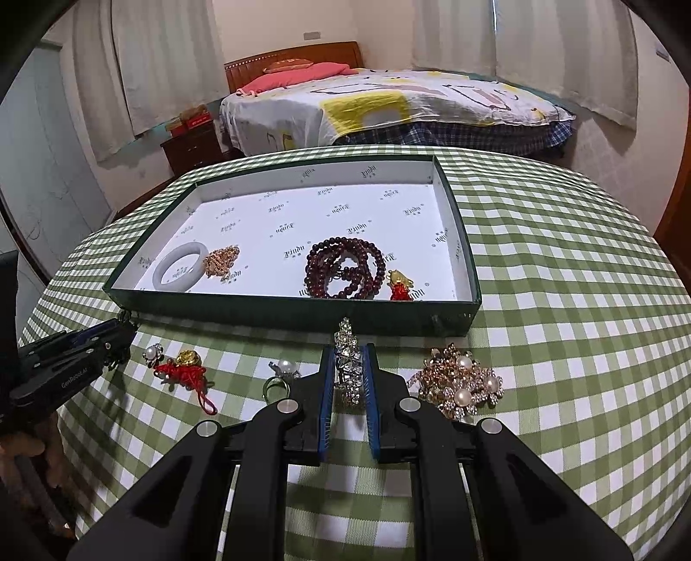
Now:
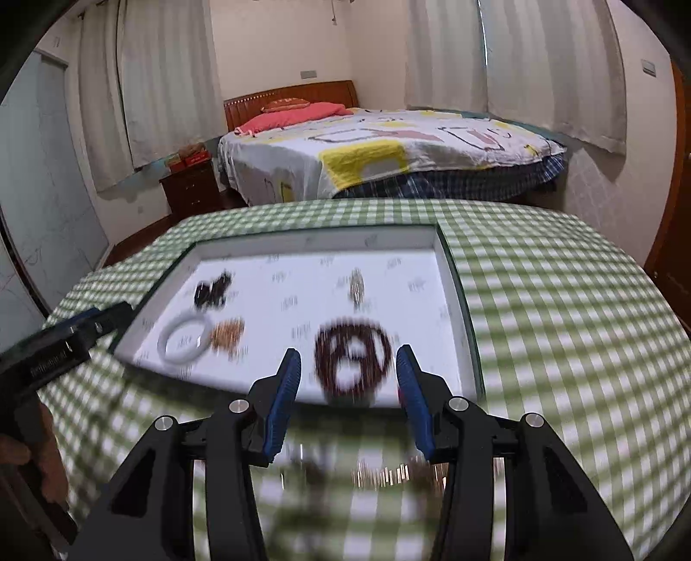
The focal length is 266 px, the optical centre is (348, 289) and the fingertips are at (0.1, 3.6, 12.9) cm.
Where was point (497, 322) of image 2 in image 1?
[496, 250]
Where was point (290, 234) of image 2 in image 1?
[289, 167]
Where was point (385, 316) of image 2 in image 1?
[379, 238]
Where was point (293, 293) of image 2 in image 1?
[289, 221]
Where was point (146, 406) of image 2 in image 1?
[138, 338]
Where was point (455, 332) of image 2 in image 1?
[451, 253]
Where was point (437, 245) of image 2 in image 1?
[435, 177]
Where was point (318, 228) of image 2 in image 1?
[315, 159]
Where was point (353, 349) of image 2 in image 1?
[345, 263]
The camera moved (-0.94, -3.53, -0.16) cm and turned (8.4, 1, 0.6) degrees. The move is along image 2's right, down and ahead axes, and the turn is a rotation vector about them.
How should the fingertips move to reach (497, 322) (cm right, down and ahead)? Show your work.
Match in image 1: (496, 250)
Lens distortion: too large to triangulate
Depth by eye ≈ 20.8 cm
Right of the camera ≈ 13.1 cm
Down from the camera ≈ 2.9 cm
From the fingertips = (right, down, depth) - fingertips = (13.1, 2.9, 20.8) - (0.1, 3.6, 12.9) = (13.0, -0.7, 7.9) cm
Between the fingers? no
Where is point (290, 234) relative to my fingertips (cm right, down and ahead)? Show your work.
Match in image 1: (289, 167)
Lens distortion: too large to triangulate
Depth by eye ≈ 31.4 cm
Right of the camera ≈ -7.1 cm
Down from the camera ≈ -6.7 cm
From the fingertips = (right, down, depth) - fingertips = (-7.1, -6.7, 31.4) - (0.1, 3.6, 12.9) = (-7.2, -10.3, 18.5) cm
Between the fingers? no
